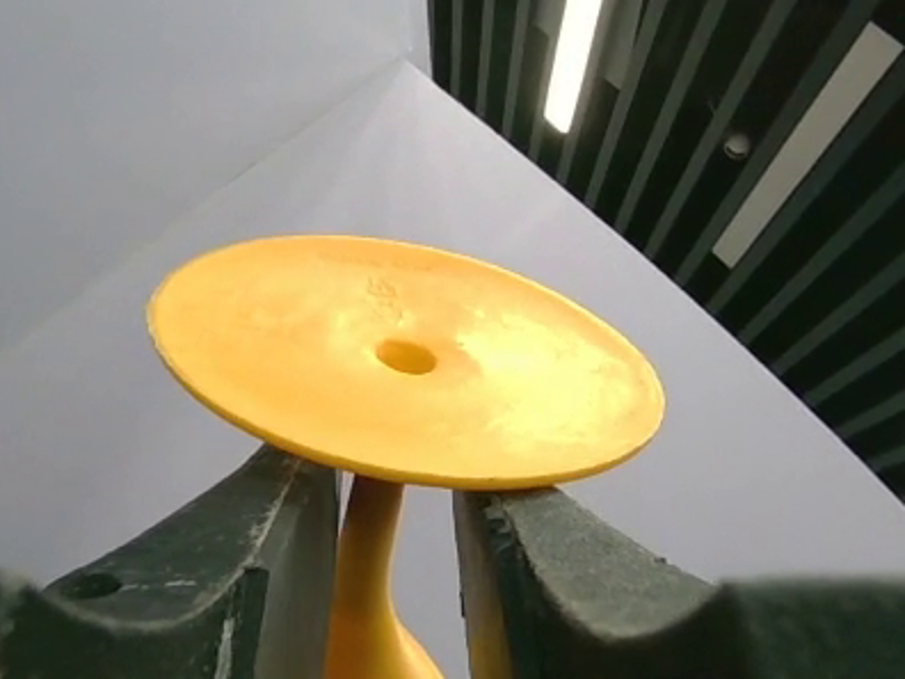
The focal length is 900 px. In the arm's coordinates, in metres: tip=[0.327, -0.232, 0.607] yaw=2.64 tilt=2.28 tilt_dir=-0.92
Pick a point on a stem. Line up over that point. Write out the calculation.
Stem: pixel (371, 515)
Spot straight below the gripper: (393, 428)
Error right in the image ≈ 0.009 m, after correcting for the viewing angle (in raw pixels, the point is left of the landing spot)
Error up in the image ≈ -0.011 m
Image right, in the arm's axes = (cos(yaw), sin(yaw)) = (cos(2.64), sin(2.64)) = (-0.877, 0.481)
Image up, in the arm's axes = (-sin(yaw), cos(yaw)) = (-0.481, -0.877)
Move = error right * image right + error up * image up = 0.009 * (-0.877, 0.481) + (-0.011) * (-0.481, -0.877) = (-0.003, 0.014) m
New position = tip + move = (0.327, -0.232) + (-0.003, 0.014) = (0.324, -0.218) m
Length of the move = sqrt((-0.003)^2 + 0.014^2) = 0.014 m
Lined up already (within 0.02 m)? 0.014 < 0.02, so yes
